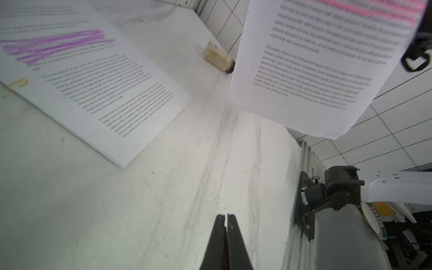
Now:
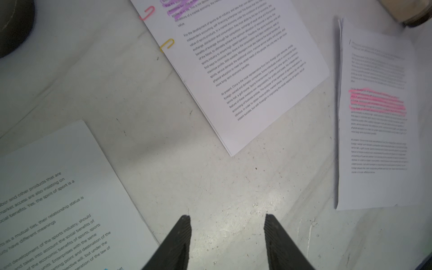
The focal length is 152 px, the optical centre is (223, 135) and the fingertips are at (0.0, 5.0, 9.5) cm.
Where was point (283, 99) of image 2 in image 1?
[161, 117]
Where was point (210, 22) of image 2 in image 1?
[74, 68]
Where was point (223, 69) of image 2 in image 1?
[96, 101]
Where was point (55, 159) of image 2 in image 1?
out of view
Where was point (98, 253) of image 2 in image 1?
out of view
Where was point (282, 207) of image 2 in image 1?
[187, 196]
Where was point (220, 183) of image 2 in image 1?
[116, 197]
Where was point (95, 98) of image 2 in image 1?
out of view
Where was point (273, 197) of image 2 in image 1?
[177, 191]
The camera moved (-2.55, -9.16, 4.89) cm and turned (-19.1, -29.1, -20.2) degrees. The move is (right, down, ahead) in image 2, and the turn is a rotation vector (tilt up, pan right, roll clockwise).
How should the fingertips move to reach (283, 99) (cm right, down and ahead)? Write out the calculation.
Match in image 1: (161, 117)
Lens distortion: small
Corrected for the turn = (161, 117) rotated by (19.1, 29.1, 20.2) degrees = (258, 56)
Shift in y = 56 - 99 = -43 px
Pixels from centre = 56 - 135 = -79 px
Depth = (focal length * move down - pixels from centre * move ahead) / shift = (152 * (-9.16) - (-79) * 4.89) / (-43) = (-1392.32 - (-386.31)) / (-43) = -1006.01 / (-43) = 23.4 cm
Right of the camera: about 9.2 cm
Down from the camera: about -5.2 cm
From the fingertips = (right, down, depth) - fingertips = (9.2, -5.2, 23.4) - (0.0, 5.0, 9.5) = (9.2, -10.2, 13.9) cm
Between the fingers? no
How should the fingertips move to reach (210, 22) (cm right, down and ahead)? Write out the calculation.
Match in image 1: (74, 68)
Lens distortion: small
Corrected for the turn = (74, 68) rotated by (19.1, 29.1, 20.2) degrees = (198, -11)
Shift in y = -11 - 22 = -33 px
Pixels from centre = -11 - 135 = -146 px
Depth = (focal length * move down - pixels from centre * move ahead) / shift = (152 * (-9.16) - (-146) * 4.89) / (-33) = (-1392.32 - (-713.94)) / (-33) = -678.38 / (-33) = 20.6 cm
Right of the camera: about -1.8 cm
Down from the camera: about -14.4 cm
From the fingertips = (right, down, depth) - fingertips = (-1.8, -14.4, 20.6) - (0.0, 5.0, 9.5) = (-1.8, -19.4, 11.1) cm
Between the fingers? no
